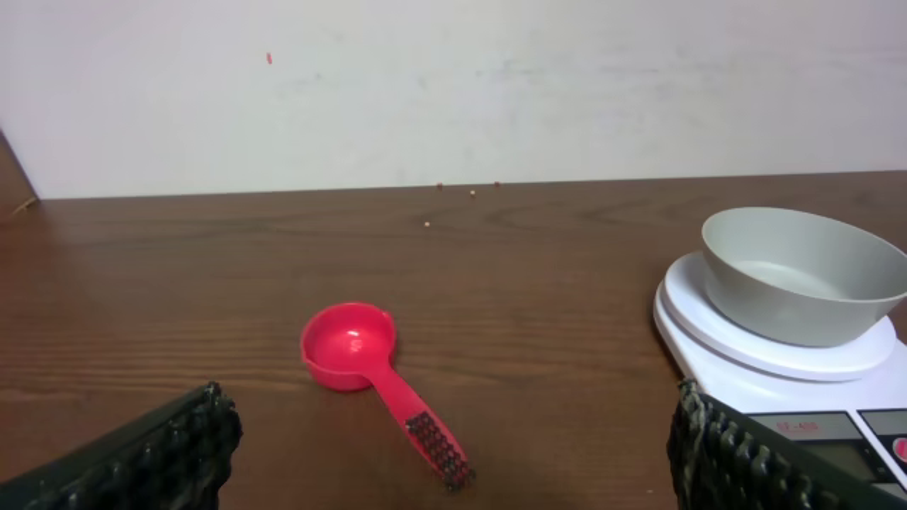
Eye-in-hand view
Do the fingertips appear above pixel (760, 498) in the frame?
yes

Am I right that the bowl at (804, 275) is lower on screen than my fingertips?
no

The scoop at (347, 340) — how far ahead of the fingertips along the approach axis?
0.209 metres

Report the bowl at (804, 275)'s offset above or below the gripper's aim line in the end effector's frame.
down by 0.092 metres

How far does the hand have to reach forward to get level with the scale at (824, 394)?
0.138 metres

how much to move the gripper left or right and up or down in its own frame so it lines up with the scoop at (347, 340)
left by 0.081 metres, down by 0.136 metres

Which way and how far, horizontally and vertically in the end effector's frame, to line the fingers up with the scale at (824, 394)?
right by 0.220 metres, down by 0.123 metres

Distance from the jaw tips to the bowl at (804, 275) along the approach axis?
0.230 metres

